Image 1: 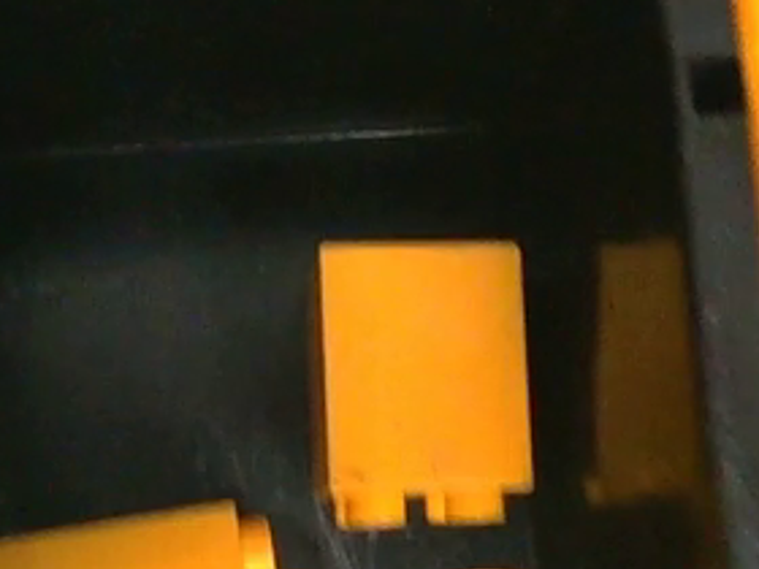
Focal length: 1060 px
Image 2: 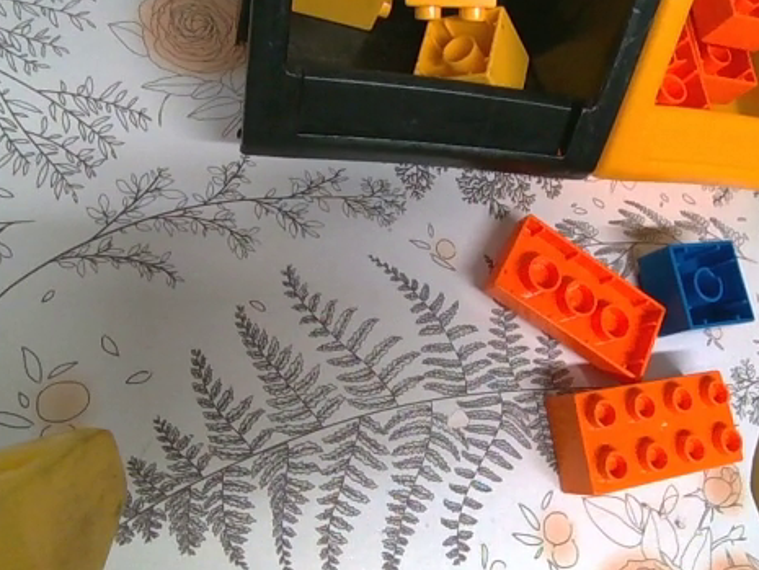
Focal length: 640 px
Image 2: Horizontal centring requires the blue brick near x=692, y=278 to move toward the left.
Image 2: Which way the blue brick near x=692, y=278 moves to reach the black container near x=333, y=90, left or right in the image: left.
